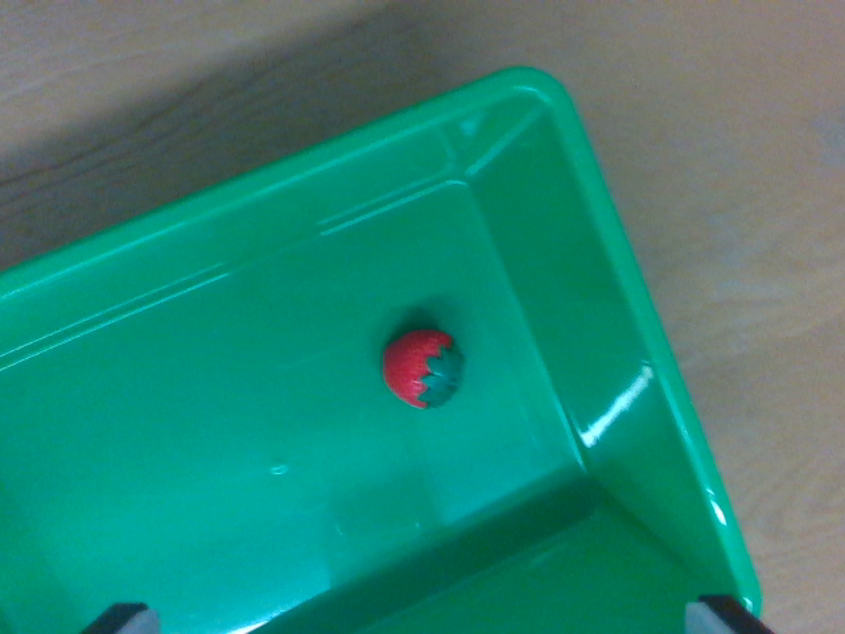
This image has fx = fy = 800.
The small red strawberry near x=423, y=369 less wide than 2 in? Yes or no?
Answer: yes
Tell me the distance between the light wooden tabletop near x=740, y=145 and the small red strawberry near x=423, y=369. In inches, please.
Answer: ~5.9 in
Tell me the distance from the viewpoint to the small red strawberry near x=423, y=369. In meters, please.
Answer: 0.294 m or so.
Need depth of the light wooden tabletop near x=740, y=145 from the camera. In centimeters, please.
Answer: 31.1 cm.
